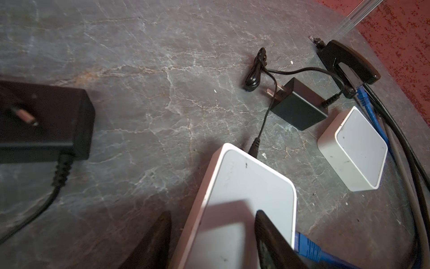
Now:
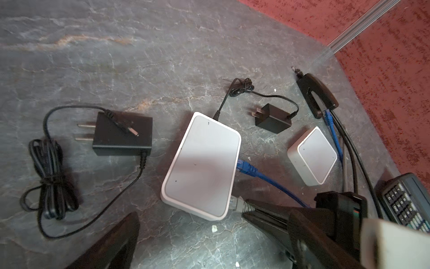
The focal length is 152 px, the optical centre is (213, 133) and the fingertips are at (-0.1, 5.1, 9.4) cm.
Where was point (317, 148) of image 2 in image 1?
[359, 135]
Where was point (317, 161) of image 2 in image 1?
[363, 154]
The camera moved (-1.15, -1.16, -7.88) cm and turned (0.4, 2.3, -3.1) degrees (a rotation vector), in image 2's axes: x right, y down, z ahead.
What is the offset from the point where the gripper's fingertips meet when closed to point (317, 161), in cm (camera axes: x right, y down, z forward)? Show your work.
In image 1: (363, 154)
Lens distortion: small
Without the rotation = (363, 154) rotated by (-0.4, -2.3, 3.1) degrees = (350, 162)
Parallax in x = 350 - 317 = 33 px
Pixels from centre = 350 - 213 = 137 px
Depth = (focal length * move right - pixels from centre * move ahead) / parallax = (152 * (-1.15) - 137 * (-7.88)) / 33 = (-174.8 - (-1079.56)) / 33 = 904.76 / 33 = 27.4 cm
Right of the camera ~ 18.9 cm
Down from the camera ~ 4.8 cm
From the fingertips = (right, down, depth) - fingertips = (18.9, 4.8, 27.4) - (-0.1, 5.1, 9.4) = (19.0, -0.3, 18.0) cm
Between the fingers? no
